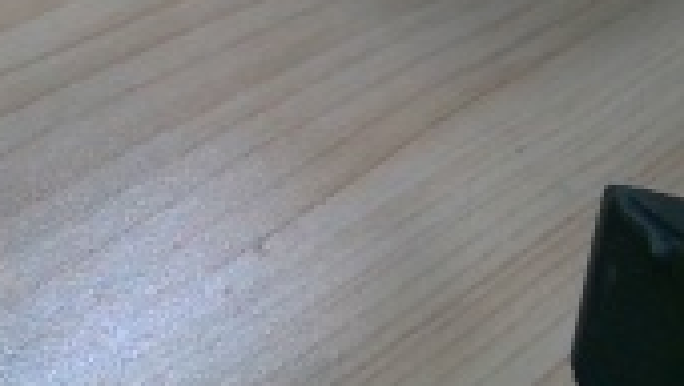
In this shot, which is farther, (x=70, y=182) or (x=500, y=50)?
(x=500, y=50)

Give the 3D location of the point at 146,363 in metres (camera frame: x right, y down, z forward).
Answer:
(-0.027, 0.023, 0.115)

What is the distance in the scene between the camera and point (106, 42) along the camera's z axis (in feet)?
0.469

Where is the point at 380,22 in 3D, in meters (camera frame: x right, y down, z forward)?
(0.006, -0.031, 0.166)

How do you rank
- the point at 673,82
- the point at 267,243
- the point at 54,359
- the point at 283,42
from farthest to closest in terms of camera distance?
the point at 673,82 → the point at 283,42 → the point at 267,243 → the point at 54,359

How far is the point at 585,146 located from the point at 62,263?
95 millimetres

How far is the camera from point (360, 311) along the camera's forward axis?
13.1 centimetres

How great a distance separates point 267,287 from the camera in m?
0.128

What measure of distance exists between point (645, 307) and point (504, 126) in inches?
2.84

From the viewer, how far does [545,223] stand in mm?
152

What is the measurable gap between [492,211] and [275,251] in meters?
0.039

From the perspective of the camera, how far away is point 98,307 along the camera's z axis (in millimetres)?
117

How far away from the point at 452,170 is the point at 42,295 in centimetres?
7.2

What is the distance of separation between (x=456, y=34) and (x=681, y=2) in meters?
0.056

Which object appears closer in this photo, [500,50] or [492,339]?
[492,339]

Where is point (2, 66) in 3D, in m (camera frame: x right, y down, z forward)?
(-0.054, -0.020, 0.133)

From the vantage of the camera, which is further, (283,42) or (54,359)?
(283,42)

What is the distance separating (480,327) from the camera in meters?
0.136

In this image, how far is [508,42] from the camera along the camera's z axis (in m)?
0.174

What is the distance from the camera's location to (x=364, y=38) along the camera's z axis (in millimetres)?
162

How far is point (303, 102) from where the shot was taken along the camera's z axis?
0.490 feet

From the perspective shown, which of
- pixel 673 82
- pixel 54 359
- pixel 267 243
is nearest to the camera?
pixel 54 359
